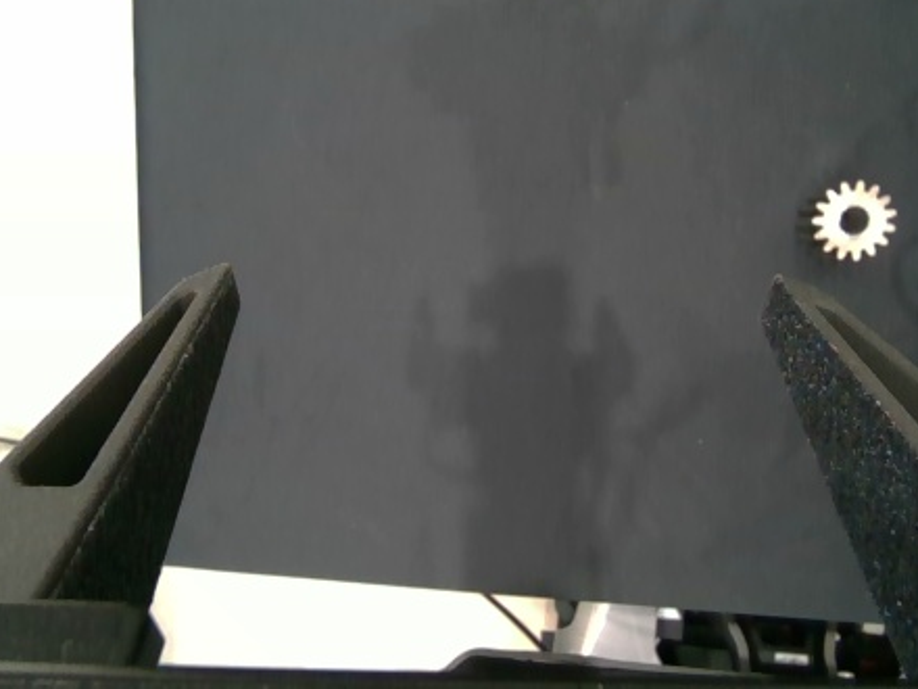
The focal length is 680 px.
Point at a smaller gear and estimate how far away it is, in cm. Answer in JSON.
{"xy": [854, 216], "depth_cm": 36.8}
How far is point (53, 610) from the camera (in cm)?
6.1
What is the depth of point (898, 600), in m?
0.087
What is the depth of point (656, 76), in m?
0.391
